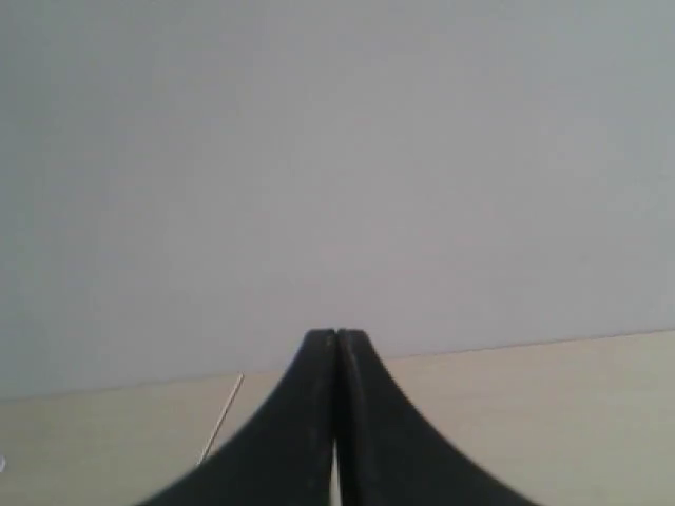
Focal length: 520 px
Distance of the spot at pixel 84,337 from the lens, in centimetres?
84.2
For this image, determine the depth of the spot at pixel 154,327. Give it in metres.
0.822
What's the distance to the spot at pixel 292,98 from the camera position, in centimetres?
65.9
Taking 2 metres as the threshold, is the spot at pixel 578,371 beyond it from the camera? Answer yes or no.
No
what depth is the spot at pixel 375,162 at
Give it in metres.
0.681
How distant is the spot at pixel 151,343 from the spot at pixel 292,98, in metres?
0.457
